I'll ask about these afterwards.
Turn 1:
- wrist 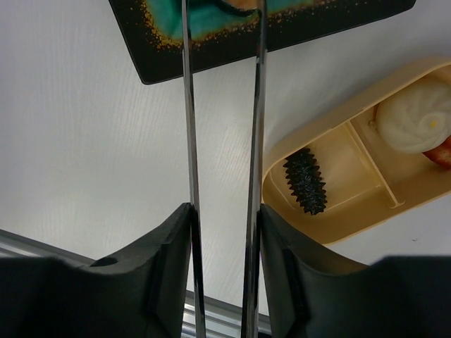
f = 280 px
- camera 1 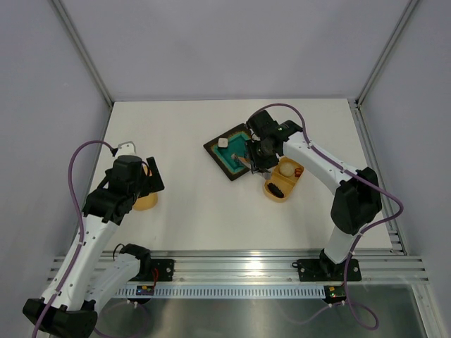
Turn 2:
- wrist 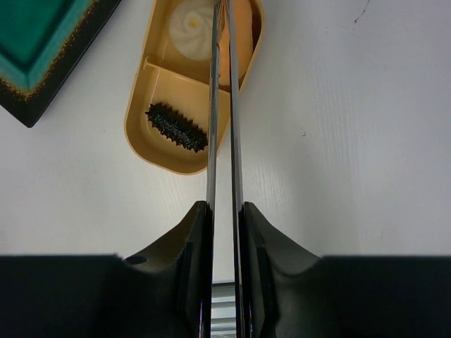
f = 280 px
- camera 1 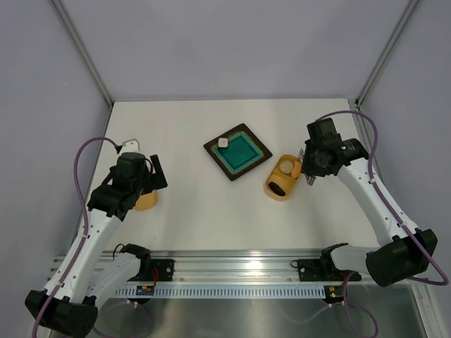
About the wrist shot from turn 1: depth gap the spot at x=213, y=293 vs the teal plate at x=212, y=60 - 6.0 in
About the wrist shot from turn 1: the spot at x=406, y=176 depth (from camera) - 10.1 in
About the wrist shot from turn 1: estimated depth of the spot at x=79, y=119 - 10.7 in
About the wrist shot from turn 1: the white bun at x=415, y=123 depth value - 8.0 in
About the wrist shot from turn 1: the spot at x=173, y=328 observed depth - 3.5 in
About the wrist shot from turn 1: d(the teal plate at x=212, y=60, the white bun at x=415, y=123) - 6.4 in
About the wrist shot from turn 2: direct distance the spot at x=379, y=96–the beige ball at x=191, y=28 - 8.0 in
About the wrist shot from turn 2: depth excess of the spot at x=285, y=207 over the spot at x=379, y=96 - 2.0 in
